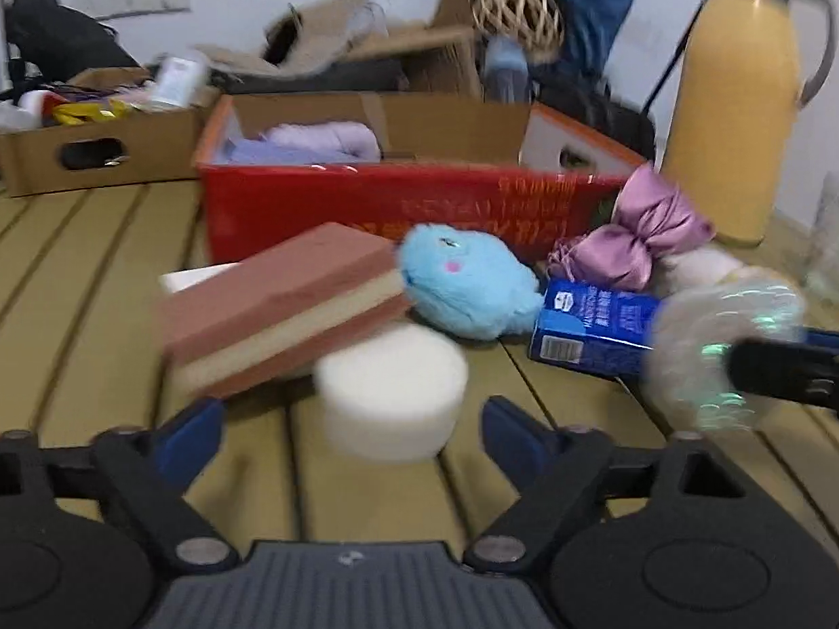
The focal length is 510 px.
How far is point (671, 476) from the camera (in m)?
0.070
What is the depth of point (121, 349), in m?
0.247
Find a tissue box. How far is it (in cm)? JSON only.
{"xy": [593, 330], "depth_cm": 24.0}
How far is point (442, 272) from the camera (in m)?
0.261
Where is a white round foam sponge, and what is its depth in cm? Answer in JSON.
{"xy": [390, 391], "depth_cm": 18.8}
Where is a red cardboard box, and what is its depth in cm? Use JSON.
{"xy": [499, 195], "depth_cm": 31.2}
